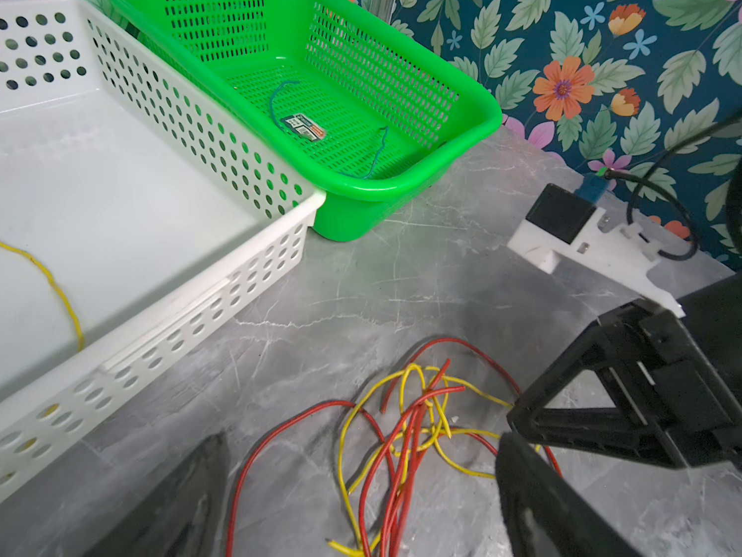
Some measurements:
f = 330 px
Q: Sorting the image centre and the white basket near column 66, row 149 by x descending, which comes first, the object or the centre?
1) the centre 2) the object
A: 1
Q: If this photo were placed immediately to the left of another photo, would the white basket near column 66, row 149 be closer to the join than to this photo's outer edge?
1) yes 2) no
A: 2
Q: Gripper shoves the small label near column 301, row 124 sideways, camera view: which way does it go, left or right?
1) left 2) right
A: 1
